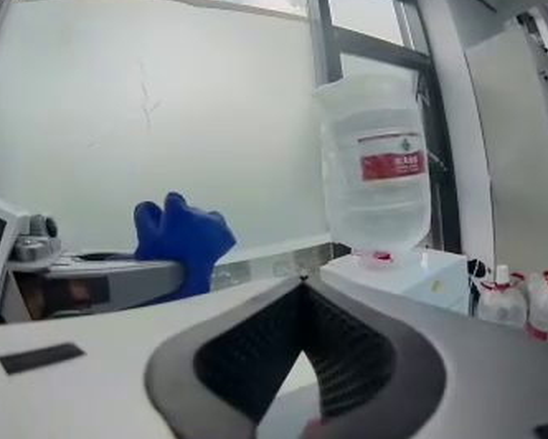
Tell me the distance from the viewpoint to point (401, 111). approx. 18.6 in
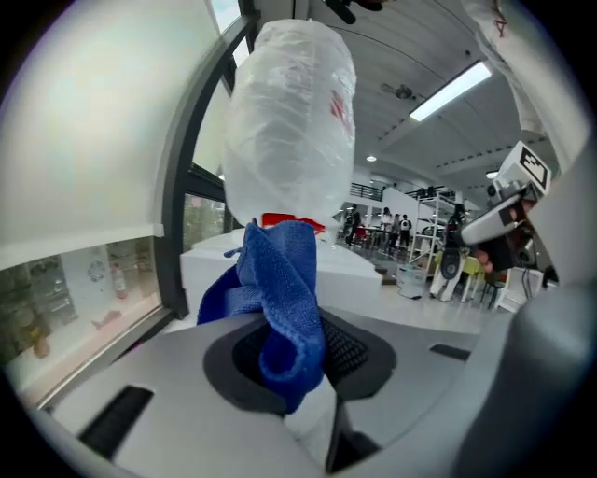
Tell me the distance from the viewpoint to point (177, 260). approx. 19.9 in
